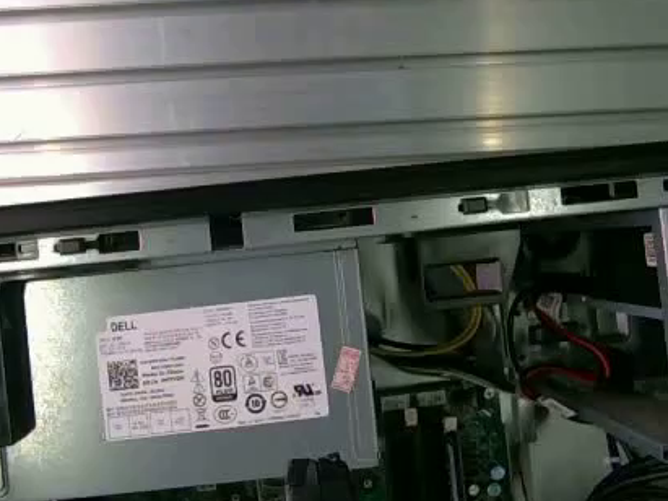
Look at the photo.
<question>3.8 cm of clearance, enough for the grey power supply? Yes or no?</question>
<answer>no</answer>
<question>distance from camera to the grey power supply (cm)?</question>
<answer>22.2</answer>
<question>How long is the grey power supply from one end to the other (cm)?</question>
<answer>11.6</answer>
